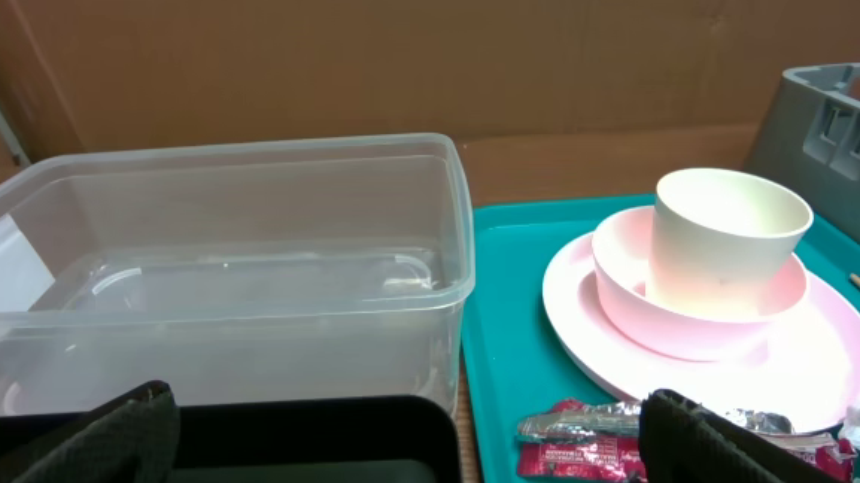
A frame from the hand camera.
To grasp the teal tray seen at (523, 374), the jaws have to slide right.
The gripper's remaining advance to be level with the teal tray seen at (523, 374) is 15.8 centimeters.
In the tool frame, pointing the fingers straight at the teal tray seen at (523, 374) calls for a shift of 6.9 centimeters right and 13.4 centimeters down.
